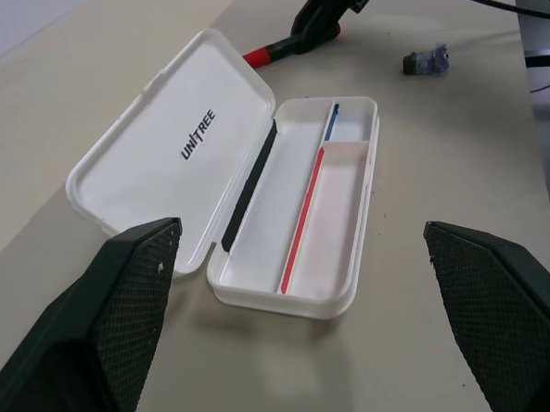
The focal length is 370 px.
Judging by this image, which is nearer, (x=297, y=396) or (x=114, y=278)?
(x=114, y=278)

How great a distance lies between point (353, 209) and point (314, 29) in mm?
251

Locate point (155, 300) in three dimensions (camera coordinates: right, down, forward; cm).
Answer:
(-2.7, 2.2, 8.4)

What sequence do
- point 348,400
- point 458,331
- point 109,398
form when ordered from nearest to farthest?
point 109,398
point 458,331
point 348,400

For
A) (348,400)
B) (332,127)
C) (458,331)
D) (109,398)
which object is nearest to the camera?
(109,398)

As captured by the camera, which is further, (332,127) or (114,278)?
(332,127)

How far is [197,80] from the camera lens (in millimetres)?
283

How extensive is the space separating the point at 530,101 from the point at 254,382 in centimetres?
29.7

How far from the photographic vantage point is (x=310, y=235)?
0.793 ft

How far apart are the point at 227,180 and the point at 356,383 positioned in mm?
166

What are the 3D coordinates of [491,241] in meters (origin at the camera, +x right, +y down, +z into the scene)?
(0.046, 0.008, 0.077)

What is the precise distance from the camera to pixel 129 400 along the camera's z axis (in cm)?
6.9

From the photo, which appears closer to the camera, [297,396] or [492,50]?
[297,396]

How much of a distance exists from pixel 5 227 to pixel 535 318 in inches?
16.35

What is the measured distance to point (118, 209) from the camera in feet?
0.684

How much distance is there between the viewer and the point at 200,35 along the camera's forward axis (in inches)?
11.68

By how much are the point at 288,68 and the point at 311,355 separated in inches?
12.76

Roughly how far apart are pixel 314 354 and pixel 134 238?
14.2 cm

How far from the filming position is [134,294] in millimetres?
71

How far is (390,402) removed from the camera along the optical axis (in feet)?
0.549

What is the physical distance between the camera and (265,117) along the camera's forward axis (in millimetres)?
329

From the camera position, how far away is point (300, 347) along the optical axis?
0.195 m

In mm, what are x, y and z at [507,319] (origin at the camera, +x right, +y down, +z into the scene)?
(43, 21, 67)
